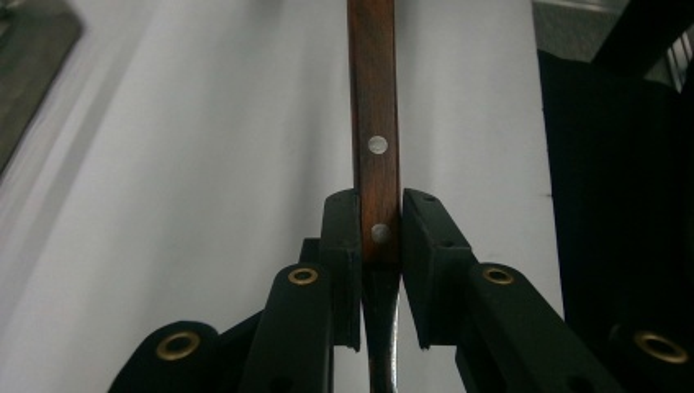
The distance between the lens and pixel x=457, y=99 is 19.3 cm.
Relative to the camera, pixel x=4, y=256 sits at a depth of 15.2 cm.
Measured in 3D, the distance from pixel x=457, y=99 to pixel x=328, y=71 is 7.2 cm.
